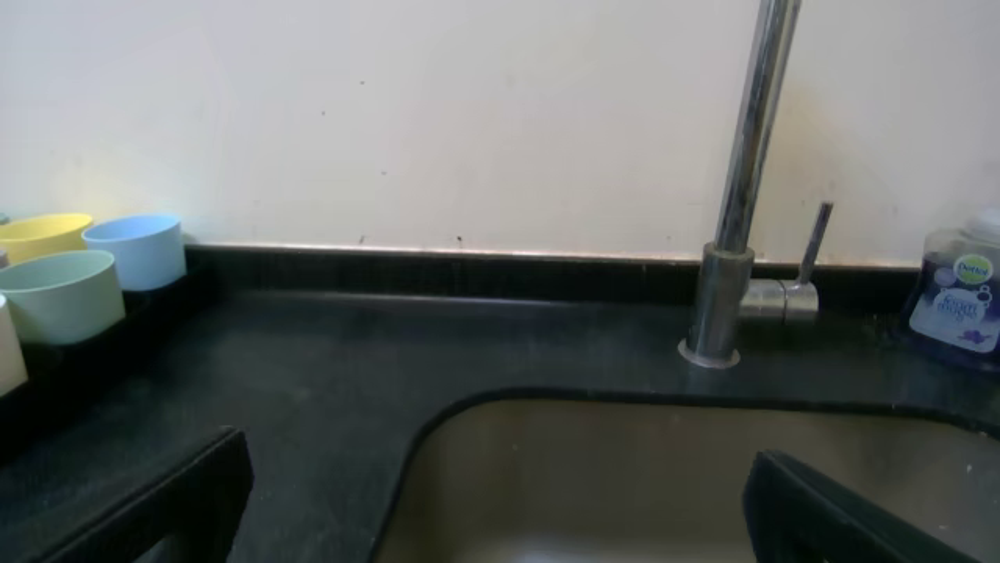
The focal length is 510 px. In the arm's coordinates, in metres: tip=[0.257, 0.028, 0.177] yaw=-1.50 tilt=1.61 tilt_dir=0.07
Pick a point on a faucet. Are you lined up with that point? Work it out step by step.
Faucet: pixel (735, 296)
Spot straight below the gripper: below the image
Gap right in the image ≈ 0.164 m
Gap up in the image ≈ 0.261 m
Image right, in the arm's axes = (cos(yaw), sin(yaw)) = (cos(-1.50), sin(-1.50)) = (0.071, -0.997)
Image up, in the arm's axes = (-sin(yaw), cos(yaw)) = (0.997, 0.071)
Move = gap right × image right + gap up × image up = 0.164 × (0.071, -0.997) + 0.261 × (0.997, 0.071) = (0.272, -0.145) m
Goal = tip + move = (0.257, 0.028) + (0.272, -0.145) = (0.529, -0.117) m
Length of the move = √(0.272² + (-0.145)²) = 0.308 m
Lined up (within 0.02 m)? 0.308 ≥ 0.02, so no
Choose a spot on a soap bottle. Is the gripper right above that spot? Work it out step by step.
Soap bottle: pixel (949, 321)
Spot straight below the gripper: below the image
Gap right in the image ≈ 0.334 m
Gap up in the image ≈ 0.268 m
Image right, in the arm's axes = (cos(yaw), sin(yaw)) = (cos(-1.50), sin(-1.50)) = (0.071, -0.997)
Image up, in the arm's axes = (-sin(yaw), cos(yaw)) = (0.997, 0.071)
Move = gap right × image right + gap up × image up = 0.334 × (0.071, -0.997) + 0.268 × (0.997, 0.071) = (0.291, -0.314) m
Goal = tip + move = (0.257, 0.028) + (0.291, -0.314) = (0.548, -0.286) m
Length of the move = √(0.291² + (-0.314)²) = 0.428 m
Lined up (within 0.02 m)? 0.428 ≥ 0.02, so no
